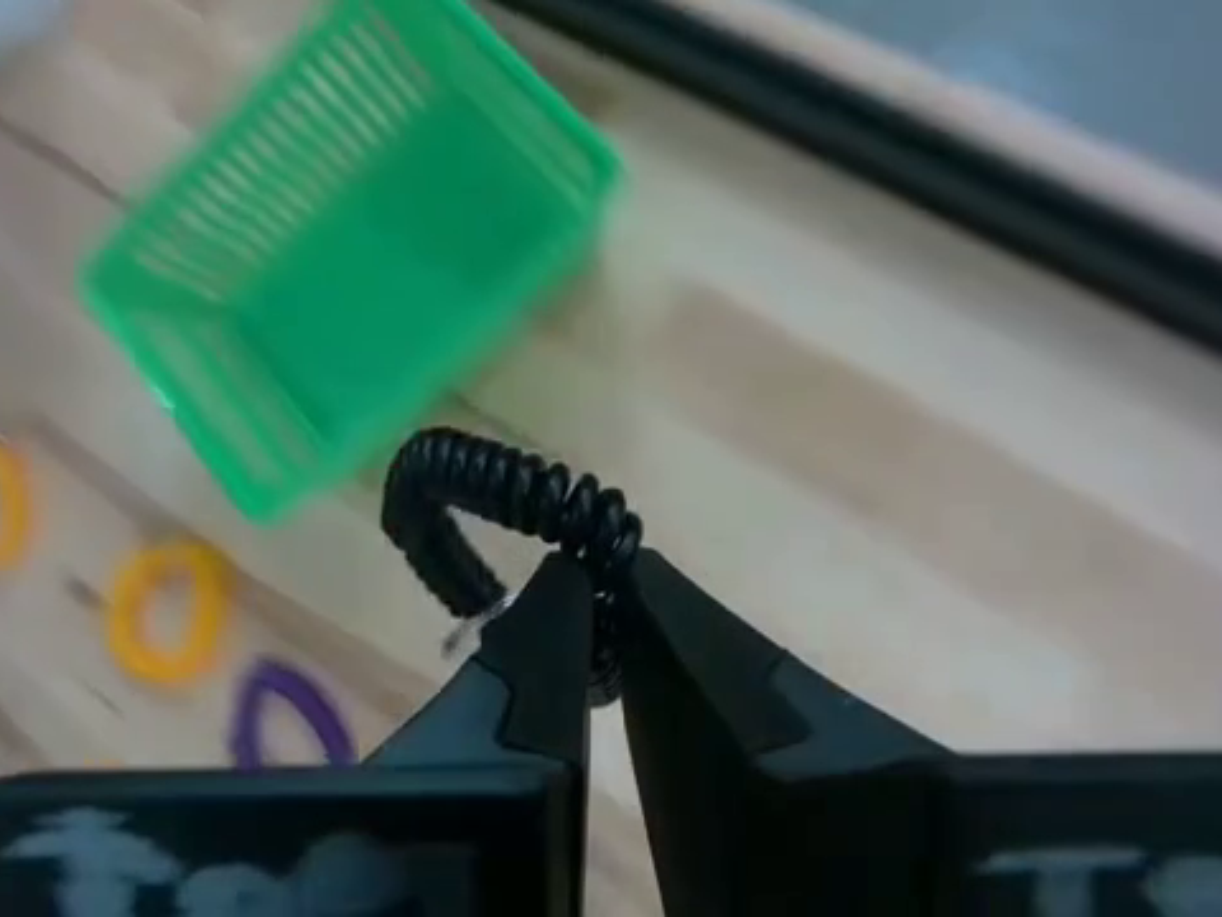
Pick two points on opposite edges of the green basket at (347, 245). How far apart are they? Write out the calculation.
Actual size ~ 15.0 cm
Opposite edges: (174, 413), (524, 64)
Size in the image = sqrt((524 - 174)**2 + (413 - 64)**2) = 494 px
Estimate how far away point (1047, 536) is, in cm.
24.8
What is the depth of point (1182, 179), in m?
0.25
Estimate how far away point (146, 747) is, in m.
0.32
